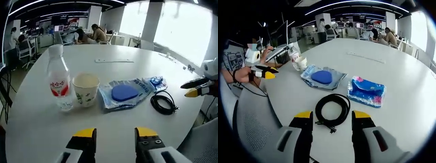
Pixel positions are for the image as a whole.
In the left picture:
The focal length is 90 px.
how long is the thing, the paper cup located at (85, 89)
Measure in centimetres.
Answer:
9.5 centimetres
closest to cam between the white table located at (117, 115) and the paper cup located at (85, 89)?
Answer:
the paper cup
